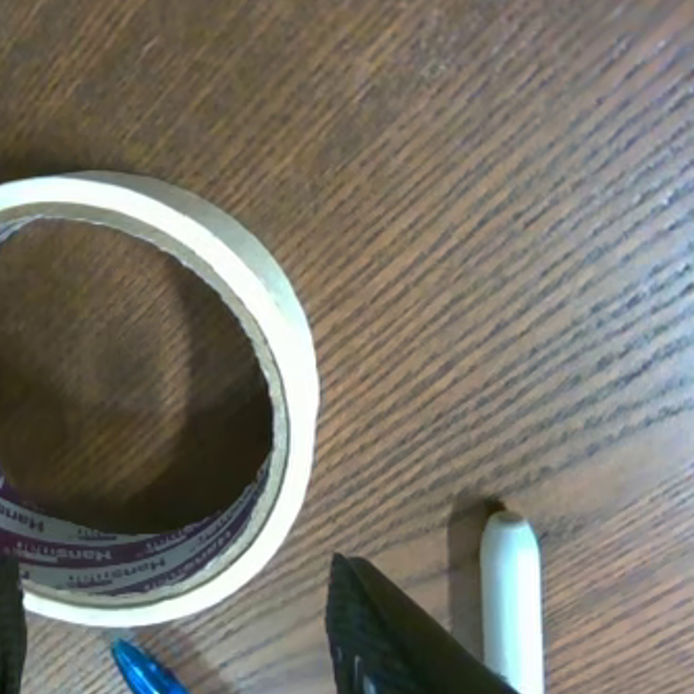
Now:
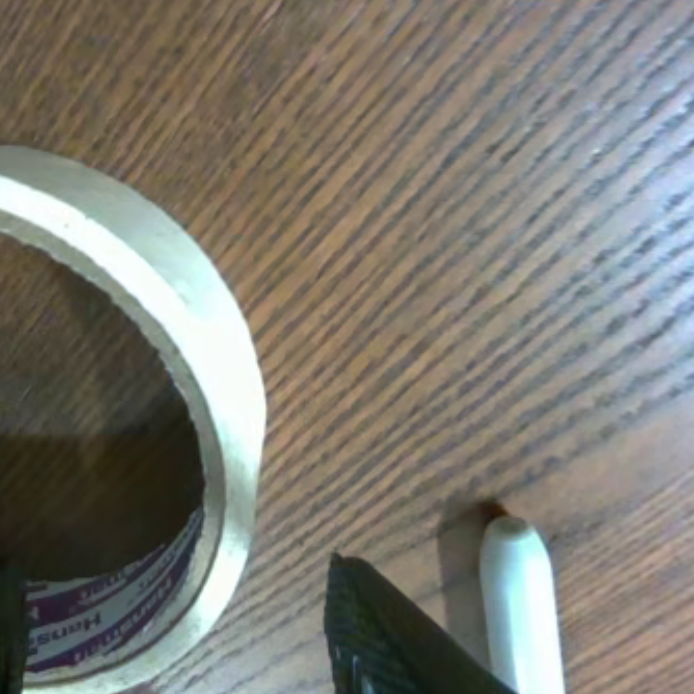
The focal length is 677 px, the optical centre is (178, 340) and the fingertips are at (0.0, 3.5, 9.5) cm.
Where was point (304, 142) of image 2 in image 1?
[373, 197]
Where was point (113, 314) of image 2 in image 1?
[207, 314]
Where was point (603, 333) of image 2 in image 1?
[594, 368]
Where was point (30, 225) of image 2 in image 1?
[169, 237]
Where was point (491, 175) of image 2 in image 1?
[515, 236]
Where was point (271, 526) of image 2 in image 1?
[311, 503]
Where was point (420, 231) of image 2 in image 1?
[456, 274]
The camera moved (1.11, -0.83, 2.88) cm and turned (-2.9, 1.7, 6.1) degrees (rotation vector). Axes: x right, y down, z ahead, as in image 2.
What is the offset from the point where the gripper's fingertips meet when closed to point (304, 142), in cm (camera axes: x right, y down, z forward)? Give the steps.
In image 1: (373, 197)
Lens distortion: small
Without the rotation = (373, 197) rotated by (2.9, -1.7, -6.1) degrees = (336, 143)
Shift in x = 336 - 304 = 32 px
Pixels from centre = 336 - 178 = 158 px
Depth = (focal length × move right - pixels from centre × move ahead) / shift = (677 × 1.11 - 158 × 2.88) / 32 = (751.47 - 455.04) / 32 = 296.43 / 32 = 9.3 cm
Right of the camera = (x - centre x) × depth / focal length = (304 - 178) × 9.3 / 677 = 1.7 cm
Down from the camera = (y - centre y) × depth / focal length = (142 - 340) × 9.3 / 677 = -2.7 cm
Offset = (right, down, depth) - fingertips = (1.7, -2.7, 9.3) - (0.0, 3.5, 9.5) = (1.7, -6.2, -0.2) cm
Between the fingers? no
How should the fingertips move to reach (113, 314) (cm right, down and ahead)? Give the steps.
In image 1: (207, 314)
Lens distortion: small
Without the rotation = (207, 314) rotated by (2.9, -1.7, -6.1) degrees = (182, 278)
Shift in x = 182 - 113 = 69 px
Pixels from centre = 182 - 178 = 4 px
Depth = (focal length × move right - pixels from centre × move ahead) / shift = (677 × 1.11 - 4 × 2.88) / 69 = (751.47 - 11.52) / 69 = 739.95 / 69 = 10.7 cm
Right of the camera = (x - centre x) × depth / focal length = (113 - 178) × 10.7 / 677 = -1.0 cm
Down from the camera = (y - centre y) × depth / focal length = (314 - 340) × 10.7 / 677 = -0.4 cm
Offset = (right, down, depth) - fingertips = (-1.0, -0.4, 10.7) - (0.0, 3.5, 9.5) = (-1.0, -3.9, 1.2) cm
Between the fingers? no
